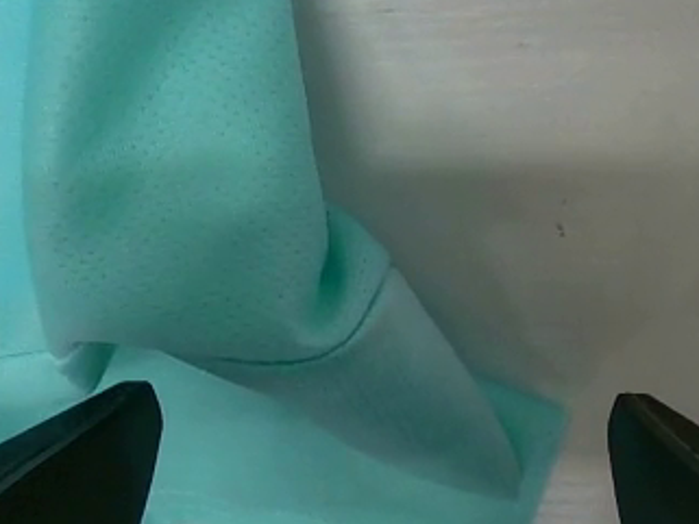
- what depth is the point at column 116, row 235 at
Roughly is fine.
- The z-distance from the camera to the point at column 116, row 235 is 12 centimetres.
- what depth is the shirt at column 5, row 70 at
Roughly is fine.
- The z-distance from the camera to the shirt at column 5, row 70 is 13 centimetres.
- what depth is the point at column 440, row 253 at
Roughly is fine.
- The z-distance from the camera to the point at column 440, row 253 is 15 centimetres.
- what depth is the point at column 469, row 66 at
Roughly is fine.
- The z-distance from the camera to the point at column 469, row 66 is 13 centimetres.
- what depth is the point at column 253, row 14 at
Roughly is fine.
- The z-distance from the camera to the point at column 253, row 14 is 12 centimetres.
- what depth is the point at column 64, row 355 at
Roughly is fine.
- The z-distance from the camera to the point at column 64, row 355 is 13 centimetres.
